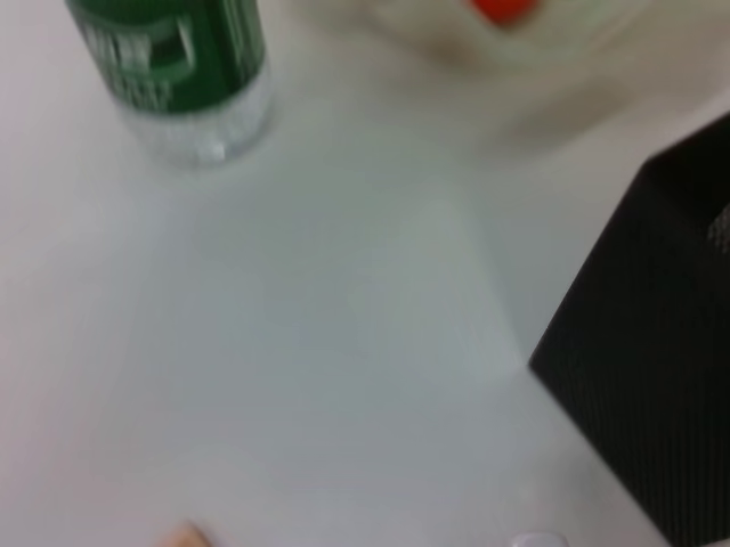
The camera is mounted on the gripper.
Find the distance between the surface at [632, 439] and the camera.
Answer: Estimated at 0.196 m.
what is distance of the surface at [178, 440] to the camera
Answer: 0.225 m.
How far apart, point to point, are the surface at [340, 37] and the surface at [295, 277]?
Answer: Close to 0.114 m.
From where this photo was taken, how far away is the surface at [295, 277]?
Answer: Its depth is about 0.250 m.
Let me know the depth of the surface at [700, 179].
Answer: I'd estimate 0.158 m.
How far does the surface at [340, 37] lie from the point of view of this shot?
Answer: 0.297 m.
